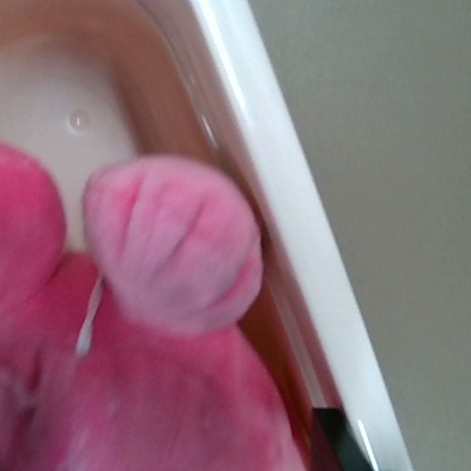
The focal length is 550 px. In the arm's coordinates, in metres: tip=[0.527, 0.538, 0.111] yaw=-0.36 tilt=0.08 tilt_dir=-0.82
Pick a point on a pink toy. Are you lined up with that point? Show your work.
Pink toy: at (145, 446)
Going straight down, the gripper lands at: (159, 422)
Error right in the image ~ -0.004 m
Error up in the image ~ -0.005 m
Image right, in the arm's axes = (cos(yaw), sin(yaw)) = (cos(-0.36), sin(-0.36)) = (0.936, -0.352)
Image up, in the arm's axes = (-sin(yaw), cos(yaw)) = (0.352, 0.936)
Move = error right * image right + error up * image up = -0.004 * (0.936, -0.352) + (-0.005) * (0.352, 0.936) = (-0.006, -0.003) m
Goal = tip + move = (0.527, 0.538) + (-0.006, -0.003) = (0.521, 0.535) m
Distance to move = sqrt((-0.006)**2 + (-0.003)**2) = 0.007 m
Lined up (within 0.02 m)? 0.007 < 0.02, so yes
